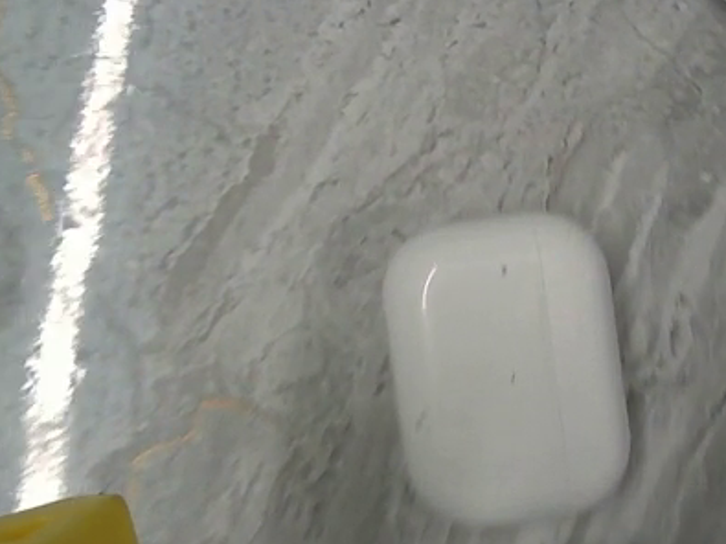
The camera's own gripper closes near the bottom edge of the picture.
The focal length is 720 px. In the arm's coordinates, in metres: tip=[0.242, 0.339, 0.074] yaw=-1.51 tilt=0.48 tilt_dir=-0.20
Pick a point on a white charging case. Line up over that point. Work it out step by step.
White charging case: at (506, 364)
Going straight down, the gripper lands at: (446, 444)
Offset right in the image ≈ 0.012 m
Offset up in the image ≈ 0.014 m
Image right, in the arm's axes = (cos(yaw), sin(yaw)) = (cos(-1.51), sin(-1.51)) = (0.061, -0.998)
Image up, in the arm's axes = (-sin(yaw), cos(yaw)) = (0.998, 0.061)
Move = offset right · image right + offset up · image up = 0.012 · (0.061, -0.998) + 0.014 · (0.998, 0.061) = (0.015, -0.011) m
Target = tip + move = (0.242, 0.339) + (0.015, -0.011) = (0.257, 0.328) m
Distance to move = √(0.015² + (-0.011)²) = 0.019 m
Lined up before the move (within 0.02 m)? 0.019 < 0.02, so yes
